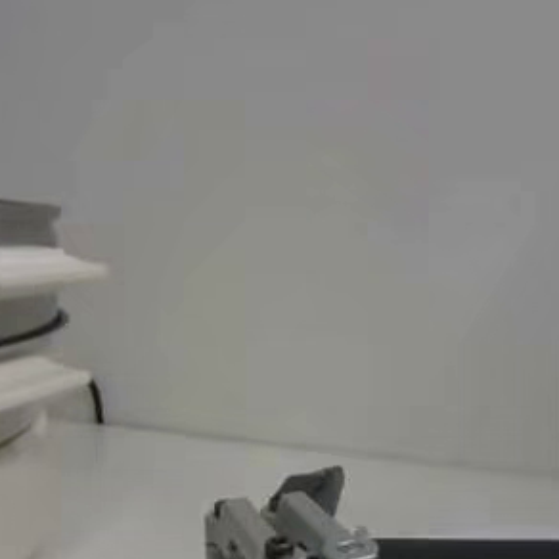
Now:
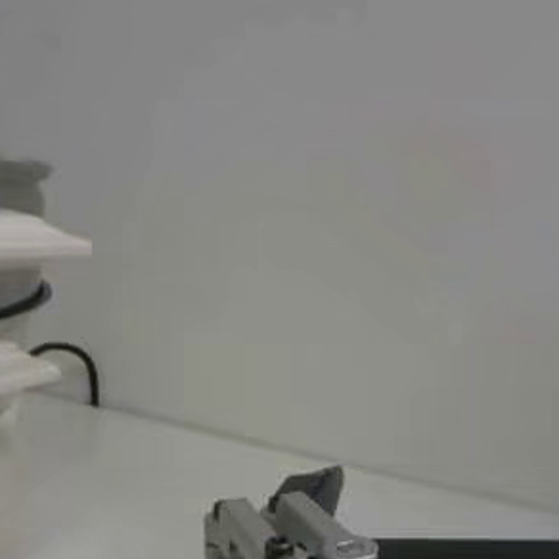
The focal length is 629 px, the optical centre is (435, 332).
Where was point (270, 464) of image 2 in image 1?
[270, 462]
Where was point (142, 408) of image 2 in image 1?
[145, 422]
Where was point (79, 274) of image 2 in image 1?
[77, 304]
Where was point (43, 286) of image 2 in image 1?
[60, 312]
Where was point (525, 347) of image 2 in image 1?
[489, 335]
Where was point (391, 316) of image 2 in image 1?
[367, 318]
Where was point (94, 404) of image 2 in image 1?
[100, 422]
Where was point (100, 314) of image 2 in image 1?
[99, 339]
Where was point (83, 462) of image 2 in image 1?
[98, 471]
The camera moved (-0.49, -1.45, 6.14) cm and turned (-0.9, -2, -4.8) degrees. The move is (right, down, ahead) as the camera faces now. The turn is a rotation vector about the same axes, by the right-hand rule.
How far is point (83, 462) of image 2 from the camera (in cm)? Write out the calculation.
In image 1: (98, 471)
Lens distortion: small
Corrected for the turn = (98, 471) rotated by (0.9, 2, 4.8) degrees = (117, 431)
Parallax in x = 117 - 83 = 34 px
Pixels from centre = 117 - 435 = -318 px
Depth = (focal length * move right - pixels from centre * move ahead) / parallax = (629 * (-0.49) - (-318) * 6.14) / 34 = (-308.21 - (-1952.52)) / 34 = 1644.31 / 34 = 48.4 cm
